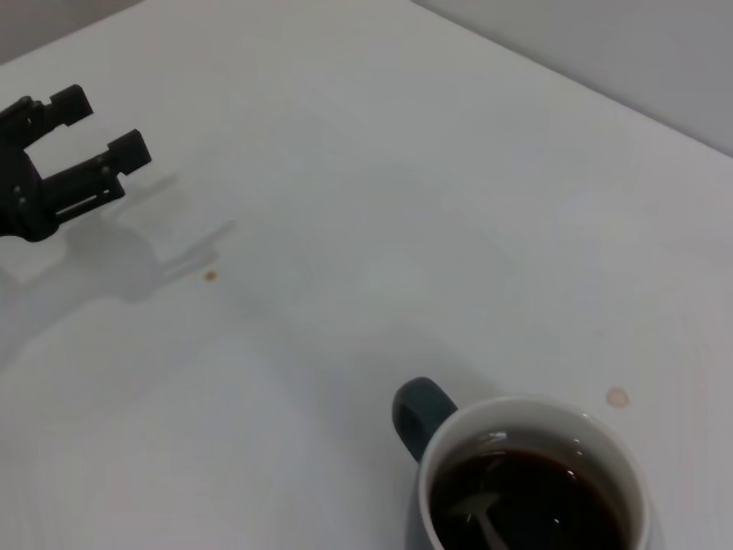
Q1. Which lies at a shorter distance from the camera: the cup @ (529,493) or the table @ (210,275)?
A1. cup

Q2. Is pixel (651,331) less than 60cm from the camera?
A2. yep

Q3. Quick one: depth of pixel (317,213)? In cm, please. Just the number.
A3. 45.2

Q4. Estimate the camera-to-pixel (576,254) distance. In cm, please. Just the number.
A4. 41.6

